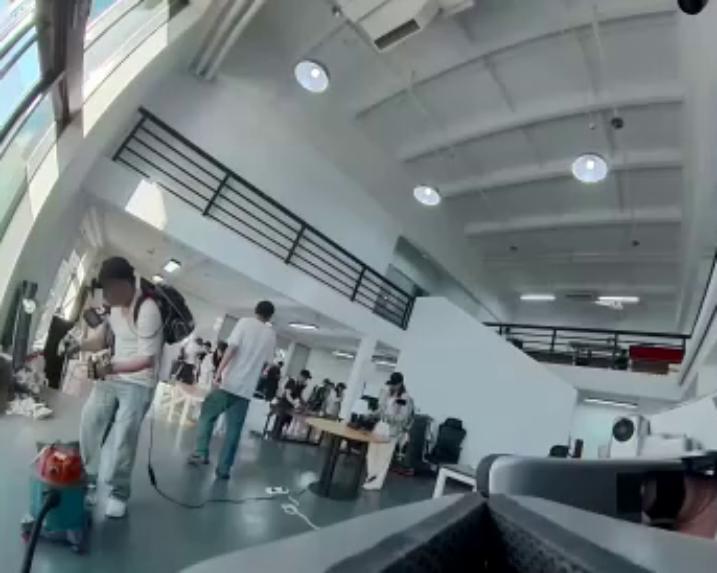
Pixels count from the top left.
For this image, determine the depth of point (598,264). (in metres)
6.80 m
i need the depth for point (571,239)
(in metres)
6.59 m
Point (253,502) closer than point (492,82)?
Yes
At what distance from the camera does point (469,182) appear? (in metres)
6.69 m
What depth does the camera see point (517,170) at? (in metres)
5.85 m
What's the straight distance from point (469,182) over to point (598,264)? (in metres)
4.20 m
What's the range from the camera to point (345,130)? (in metres)
6.44 m
